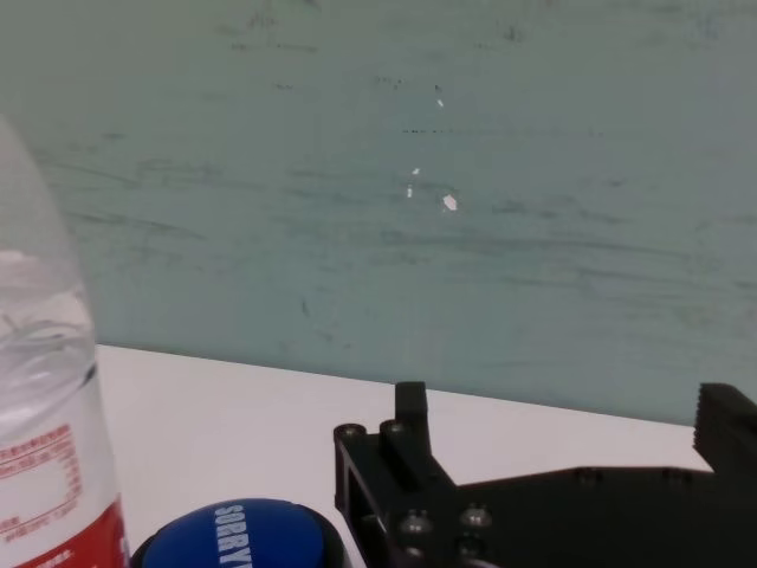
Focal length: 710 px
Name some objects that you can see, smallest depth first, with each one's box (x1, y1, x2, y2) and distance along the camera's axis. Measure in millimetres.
- clear plastic water bottle: [0, 116, 128, 568]; 171 mm
- blue button: [135, 499, 330, 568]; 261 mm

